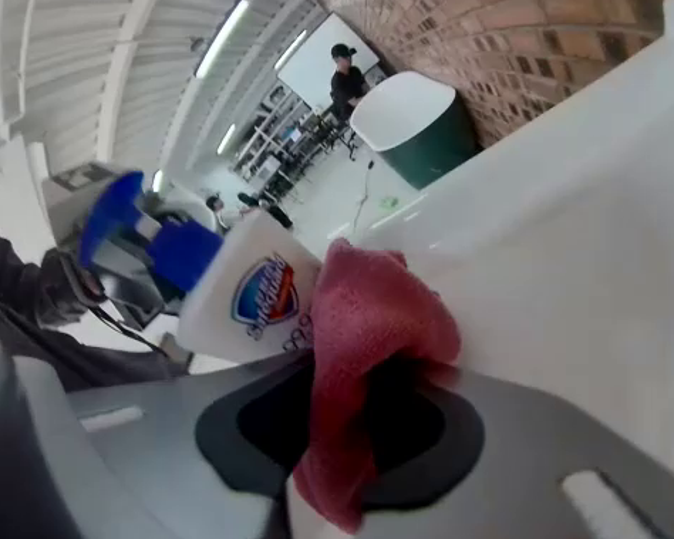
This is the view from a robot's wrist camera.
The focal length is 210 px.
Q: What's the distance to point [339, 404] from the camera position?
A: 2.8 inches
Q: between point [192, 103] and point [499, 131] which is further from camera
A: Point [192, 103]
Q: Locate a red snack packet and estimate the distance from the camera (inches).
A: Not in the image
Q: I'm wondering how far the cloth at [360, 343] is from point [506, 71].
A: 29.5 inches
